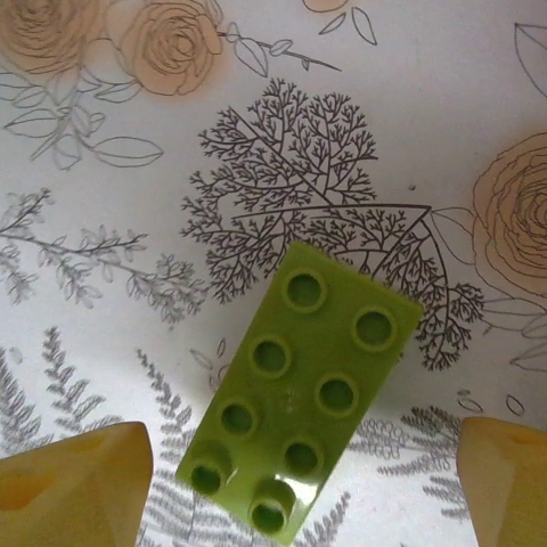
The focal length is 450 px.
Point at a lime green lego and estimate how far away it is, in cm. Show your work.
Pixel: (302, 393)
Edges: (231, 514), (360, 274)
Size in pixels = √((360 - 231)² + (514 - 274)²) = 272 px
Physical size ≈ 6.2 cm
Depth = focal length · physical size / size in pixels = 450 · 6.2 / 272 = 10.3 cm
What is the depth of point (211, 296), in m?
0.120
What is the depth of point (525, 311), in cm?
10.5
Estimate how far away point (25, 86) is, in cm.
12.6
